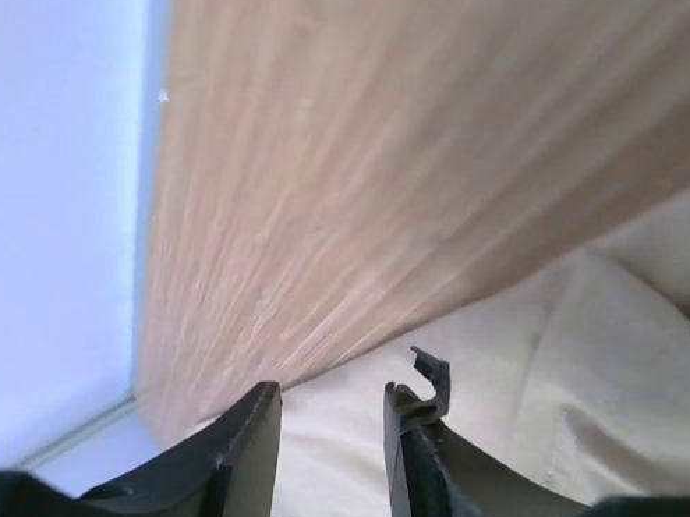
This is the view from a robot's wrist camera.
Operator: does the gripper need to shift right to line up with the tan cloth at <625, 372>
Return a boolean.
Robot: true
